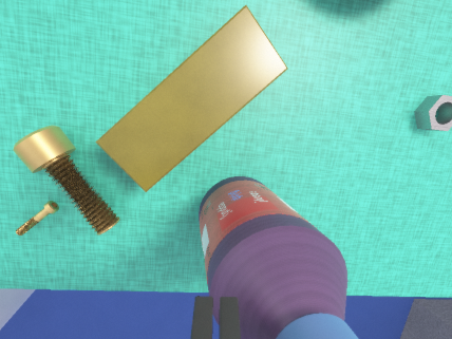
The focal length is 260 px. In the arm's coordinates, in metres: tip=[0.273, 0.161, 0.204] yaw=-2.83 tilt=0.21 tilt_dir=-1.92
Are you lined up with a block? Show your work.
Block: at (194, 100)
Spot straight below the gripper: (199, 205)
Error right in the picture ≈ -0.005 m
Error up in the picture ≈ 0.079 m
Picture right, in the arm's axes = (cos(yaw), sin(yaw)) = (cos(-2.83), sin(-2.83)) = (-0.952, -0.307)
Picture up, in the arm's axes = (-sin(yaw), cos(yaw)) = (0.307, -0.952)
Move = error right × picture right + error up × picture up = -0.005 × (-0.952, -0.307) + 0.079 × (0.307, -0.952) = (0.029, -0.074) m
Target = tip + move = (0.273, 0.161) + (0.029, -0.074) = (0.302, 0.087) m
Length of the move = √(0.029² + (-0.074)²) = 0.079 m
Lined up (within 0.02 m)? 0.079 ≥ 0.02, so no
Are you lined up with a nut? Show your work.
Nut: at (444, 116)
Spot straight below the gripper: (199, 205)
Error right in the picture ≈ 0.199 m
Error up in the picture ≈ 0.073 m
Picture right, in the arm's axes = (cos(yaw), sin(yaw)) = (cos(-2.83), sin(-2.83)) = (-0.952, -0.307)
Picture up, in the arm's axes = (-sin(yaw), cos(yaw)) = (0.307, -0.952)
Move = error right × picture right + error up × picture up = 0.199 × (-0.952, -0.307) + 0.073 × (0.307, -0.952) = (-0.167, -0.131) m
Target = tip + move = (0.273, 0.161) + (-0.167, -0.131) = (0.106, 0.030) m
Length of the move = √((-0.167)² + (-0.131)²) = 0.212 m
Lined up (within 0.02 m)? 0.212 ≥ 0.02, so no
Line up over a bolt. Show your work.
Bolt: at (56, 162)
Spot straight below the gripper: (199, 205)
Error right in the picture ≈ -0.095 m
Error up in the picture ≈ 0.040 m
Picture right, in the arm's axes = (cos(yaw), sin(yaw)) = (cos(-2.83), sin(-2.83)) = (-0.952, -0.307)
Picture up, in the arm's axes = (-sin(yaw), cos(yaw)) = (0.307, -0.952)
Move = error right × picture right + error up × picture up = -0.095 × (-0.952, -0.307) + 0.040 × (0.307, -0.952) = (0.103, -0.009) m
Target = tip + move = (0.273, 0.161) + (0.103, -0.009) = (0.376, 0.152) m
Length of the move = √(0.103² + (-0.009)²) = 0.103 m
Lined up before moving (within 0.02 m)? 0.103 ≥ 0.02, so no
